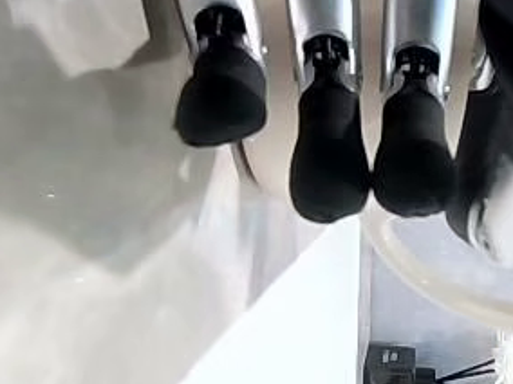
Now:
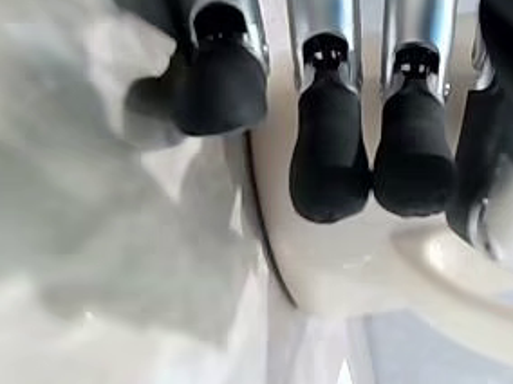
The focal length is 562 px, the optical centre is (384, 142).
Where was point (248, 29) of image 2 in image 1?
on the gripper
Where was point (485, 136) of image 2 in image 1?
on the gripper
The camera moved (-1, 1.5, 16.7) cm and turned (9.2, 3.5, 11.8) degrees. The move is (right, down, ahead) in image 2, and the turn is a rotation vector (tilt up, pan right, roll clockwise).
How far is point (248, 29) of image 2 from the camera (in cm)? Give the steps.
In image 1: it moves with the camera, so can't triangulate
Estimated depth ≈ 11.5 cm
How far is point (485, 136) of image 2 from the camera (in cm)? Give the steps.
In image 1: it moves with the camera, so can't triangulate
Estimated depth ≈ 10.7 cm
